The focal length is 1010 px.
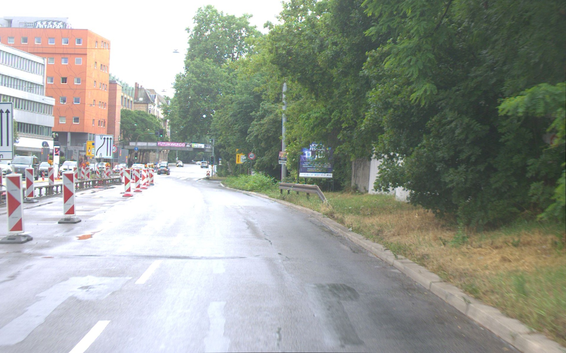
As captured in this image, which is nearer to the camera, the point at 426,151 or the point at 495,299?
the point at 495,299

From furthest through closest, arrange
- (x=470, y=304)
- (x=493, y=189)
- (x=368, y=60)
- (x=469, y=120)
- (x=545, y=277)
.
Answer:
(x=368, y=60)
(x=493, y=189)
(x=469, y=120)
(x=545, y=277)
(x=470, y=304)

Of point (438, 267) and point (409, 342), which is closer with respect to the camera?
point (409, 342)

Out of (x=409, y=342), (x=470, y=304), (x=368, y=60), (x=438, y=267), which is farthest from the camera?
(x=368, y=60)

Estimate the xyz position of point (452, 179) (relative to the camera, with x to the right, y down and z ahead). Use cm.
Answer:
(317, 11, 1869)

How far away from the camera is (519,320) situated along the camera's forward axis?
9.14 meters

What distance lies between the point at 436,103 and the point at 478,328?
27.4 ft

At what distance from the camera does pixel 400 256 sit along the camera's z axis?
625 inches

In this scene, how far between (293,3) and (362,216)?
21.6 meters

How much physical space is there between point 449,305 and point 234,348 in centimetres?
353

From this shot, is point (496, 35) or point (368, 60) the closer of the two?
point (496, 35)

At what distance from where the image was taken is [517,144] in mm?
17320

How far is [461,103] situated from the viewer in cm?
1748

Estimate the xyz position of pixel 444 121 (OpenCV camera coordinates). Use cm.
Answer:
(292, -92, 1805)

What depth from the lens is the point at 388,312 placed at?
34.5ft

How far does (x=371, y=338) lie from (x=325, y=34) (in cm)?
2046

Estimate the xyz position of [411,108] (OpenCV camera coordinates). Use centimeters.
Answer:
(254, -125, 1965)

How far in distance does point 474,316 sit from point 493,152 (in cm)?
889

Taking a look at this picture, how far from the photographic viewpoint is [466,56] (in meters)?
19.0

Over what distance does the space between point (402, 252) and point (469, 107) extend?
2997 millimetres

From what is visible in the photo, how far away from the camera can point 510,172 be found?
17761mm

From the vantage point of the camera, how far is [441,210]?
23709 millimetres

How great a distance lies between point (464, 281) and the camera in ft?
39.6
